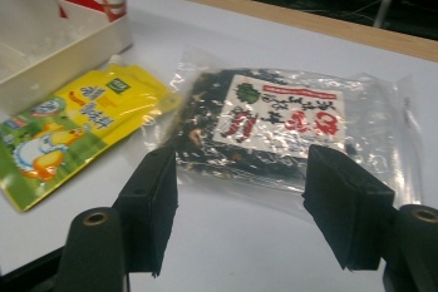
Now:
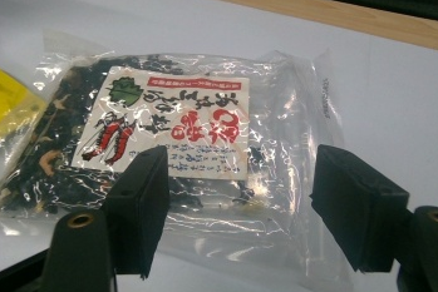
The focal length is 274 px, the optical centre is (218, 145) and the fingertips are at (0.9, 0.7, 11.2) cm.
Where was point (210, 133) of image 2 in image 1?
[315, 128]
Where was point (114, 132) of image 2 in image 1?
[242, 120]
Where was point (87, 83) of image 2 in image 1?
[216, 85]
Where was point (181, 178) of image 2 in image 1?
[293, 157]
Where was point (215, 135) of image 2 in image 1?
[319, 130]
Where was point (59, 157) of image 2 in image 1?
[203, 133]
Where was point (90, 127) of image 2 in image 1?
[224, 115]
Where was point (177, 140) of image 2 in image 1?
[290, 131]
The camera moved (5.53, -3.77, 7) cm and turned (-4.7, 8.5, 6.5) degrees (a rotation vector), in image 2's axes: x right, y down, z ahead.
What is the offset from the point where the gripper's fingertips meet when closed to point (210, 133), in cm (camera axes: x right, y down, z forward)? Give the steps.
In image 1: (315, 128)
Lens distortion: small
Corrected for the turn = (315, 128) rotated by (4.7, -8.5, -6.5) degrees = (268, 98)
Disparity in x = 268 − 210 = 58 px
Pixels from centre = 268 − 218 = 50 px
Depth = (focal length × move right − pixels from centre × move ahead) ÷ disparity = (274 × 5.53 − 50 × 7) ÷ 58 = (1515.22 − 350) ÷ 58 = 1165.22 ÷ 58 = 20.1 cm
Right of the camera = (x − centre x) × depth ÷ focal length = (210 − 218) × 20.1 ÷ 274 = -0.6 cm
Down from the camera = (y − centre y) × depth ÷ focal length = (133 − 145) × 20.1 ÷ 274 = -0.9 cm
Offset = (right, down, depth) − fingertips = (-0.6, -0.9, 20.1) − (0.9, 0.7, 11.2) = (-1.5, -1.6, 8.9) cm
Would the fingertips close on that exact spot? no
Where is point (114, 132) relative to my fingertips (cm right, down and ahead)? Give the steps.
In image 1: (242, 120)
Lens distortion: small
Corrected for the turn = (242, 120) rotated by (4.7, -8.5, -6.5) degrees = (197, 97)
Disparity in x = 197 − 114 = 83 px
Pixels from centre = 197 − 218 = -21 px
Depth = (focal length × move right − pixels from centre × move ahead) ÷ disparity = (274 × 5.53 − (-21) × 7) ÷ 83 = (1515.22 − (-147)) ÷ 83 = 1662.22 ÷ 83 = 20.0 cm
Right of the camera = (x − centre x) × depth ÷ focal length = (114 − 218) × 20.0 ÷ 274 = -7.6 cm
Down from the camera = (y − centre y) × depth ÷ focal length = (132 − 145) × 20.0 ÷ 274 = -0.9 cm
Offset = (right, down, depth) − fingertips = (-7.6, -0.9, 20.0) − (0.9, 0.7, 11.2) = (-8.5, -1.6, 8.8) cm
Would the fingertips close on that exact spot? no
